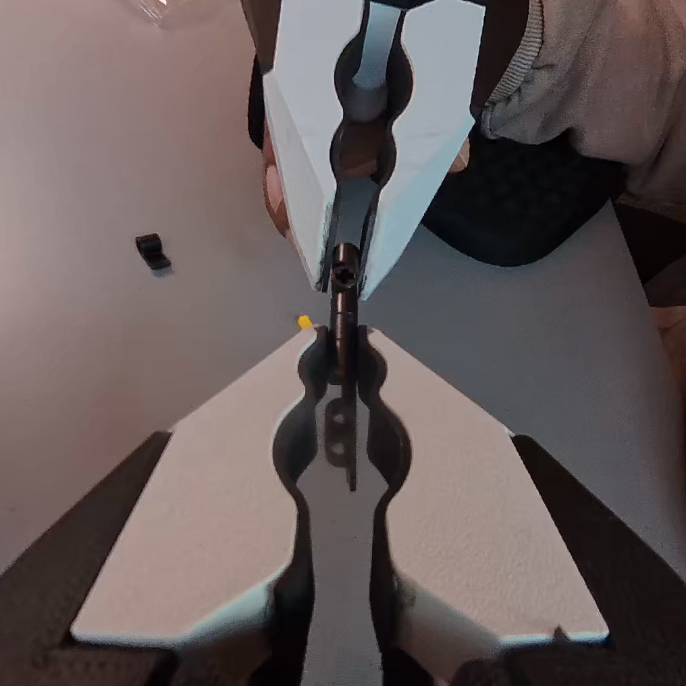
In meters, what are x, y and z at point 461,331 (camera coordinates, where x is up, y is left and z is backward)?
(0.004, -0.055, -0.252)

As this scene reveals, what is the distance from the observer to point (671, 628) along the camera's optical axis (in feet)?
0.205

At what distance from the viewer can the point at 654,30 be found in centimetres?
31.3

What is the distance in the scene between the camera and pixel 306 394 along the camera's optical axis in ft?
0.348

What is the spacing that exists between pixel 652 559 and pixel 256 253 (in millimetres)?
200

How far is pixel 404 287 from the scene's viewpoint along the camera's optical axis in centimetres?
25.8

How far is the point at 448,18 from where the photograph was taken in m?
0.178

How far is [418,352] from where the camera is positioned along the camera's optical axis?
0.775 ft

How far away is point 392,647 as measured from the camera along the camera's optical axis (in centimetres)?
15.9

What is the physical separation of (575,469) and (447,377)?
66mm

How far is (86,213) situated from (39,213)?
0.017 metres

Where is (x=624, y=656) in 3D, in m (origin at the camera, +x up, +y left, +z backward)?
(-0.036, -0.032, -0.060)

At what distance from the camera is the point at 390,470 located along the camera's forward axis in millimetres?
101

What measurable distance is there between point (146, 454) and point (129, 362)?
0.111 m

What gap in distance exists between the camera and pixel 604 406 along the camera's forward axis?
0.252 m

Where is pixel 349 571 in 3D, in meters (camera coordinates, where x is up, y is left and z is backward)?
(-0.075, -0.002, -0.171)
